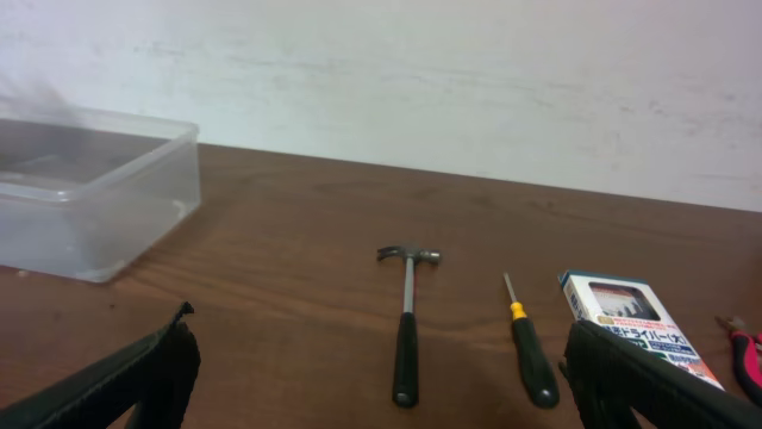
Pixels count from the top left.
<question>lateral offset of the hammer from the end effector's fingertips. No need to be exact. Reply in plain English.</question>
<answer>Centering the tool tip on the hammer calls for a sideways translation of 4 cm right.</answer>
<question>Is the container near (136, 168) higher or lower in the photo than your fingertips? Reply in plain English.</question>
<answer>The container near (136, 168) is higher in the photo.</answer>
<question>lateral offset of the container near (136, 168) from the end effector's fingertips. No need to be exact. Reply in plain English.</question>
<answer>Centering the tool tip on the container near (136, 168) calls for a sideways translation of 22 cm left.</answer>
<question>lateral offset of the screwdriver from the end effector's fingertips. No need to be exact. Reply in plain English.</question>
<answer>Centering the tool tip on the screwdriver calls for a sideways translation of 12 cm right.</answer>
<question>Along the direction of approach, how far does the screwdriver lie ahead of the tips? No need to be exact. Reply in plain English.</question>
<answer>Ignoring sideways offset, the screwdriver is ahead of the fingertips along the gripper's pointing direction by 14 cm.</answer>
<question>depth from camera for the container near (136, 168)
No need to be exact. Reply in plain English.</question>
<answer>Looking through the camera, the container near (136, 168) is about 35 cm away.</answer>
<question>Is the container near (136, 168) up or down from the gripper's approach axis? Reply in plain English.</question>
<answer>For pointing at the container near (136, 168), the required vertical shift in the gripper frame is down.</answer>
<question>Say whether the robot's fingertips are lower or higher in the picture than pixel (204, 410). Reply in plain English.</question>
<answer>In the picture, the robot's fingertips appear higher than pixel (204, 410).</answer>
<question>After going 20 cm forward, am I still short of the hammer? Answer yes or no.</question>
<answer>yes</answer>
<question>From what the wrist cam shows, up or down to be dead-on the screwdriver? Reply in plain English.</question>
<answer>Seen from the hand camera, aiming at the screwdriver calls for a shift down.</answer>
